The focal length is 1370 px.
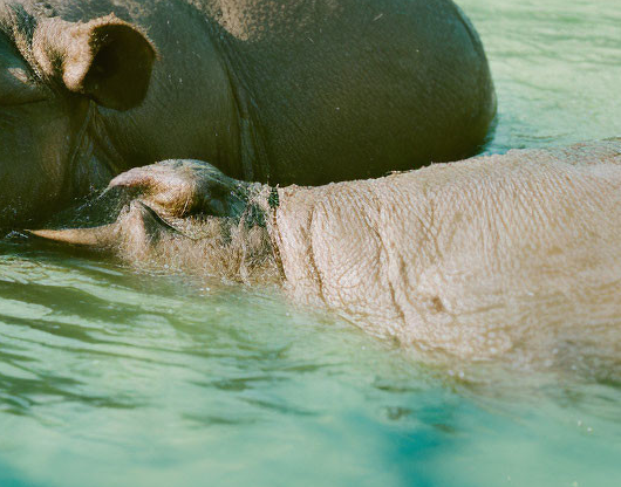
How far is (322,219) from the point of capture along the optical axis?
456 centimetres

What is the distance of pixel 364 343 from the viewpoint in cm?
413

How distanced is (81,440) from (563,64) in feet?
16.4

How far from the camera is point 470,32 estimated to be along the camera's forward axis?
20.2ft

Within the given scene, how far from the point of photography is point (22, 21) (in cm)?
478

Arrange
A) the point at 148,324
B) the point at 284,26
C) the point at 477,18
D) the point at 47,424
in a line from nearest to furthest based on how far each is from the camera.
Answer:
1. the point at 47,424
2. the point at 148,324
3. the point at 284,26
4. the point at 477,18

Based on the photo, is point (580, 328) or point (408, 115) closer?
point (580, 328)

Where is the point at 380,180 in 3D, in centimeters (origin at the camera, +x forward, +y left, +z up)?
(473, -24, 22)

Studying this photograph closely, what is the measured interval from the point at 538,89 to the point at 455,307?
11.8 feet

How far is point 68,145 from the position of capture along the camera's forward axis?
15.9 feet

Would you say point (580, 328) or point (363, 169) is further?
point (363, 169)

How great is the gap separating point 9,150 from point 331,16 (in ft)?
5.19

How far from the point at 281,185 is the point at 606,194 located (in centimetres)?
163

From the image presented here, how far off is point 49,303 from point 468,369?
4.56ft

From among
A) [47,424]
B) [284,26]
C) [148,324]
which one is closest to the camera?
[47,424]

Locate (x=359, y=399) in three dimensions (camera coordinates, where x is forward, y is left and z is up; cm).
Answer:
(385, -14, -44)

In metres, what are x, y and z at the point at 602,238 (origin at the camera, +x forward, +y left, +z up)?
(4.14, -0.87, 0.02)

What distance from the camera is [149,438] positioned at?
11.7ft

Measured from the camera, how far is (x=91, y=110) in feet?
16.1

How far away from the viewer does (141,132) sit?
4986 millimetres

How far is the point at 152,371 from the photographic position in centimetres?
397

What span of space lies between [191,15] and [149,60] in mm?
583

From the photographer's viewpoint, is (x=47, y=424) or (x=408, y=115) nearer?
(x=47, y=424)
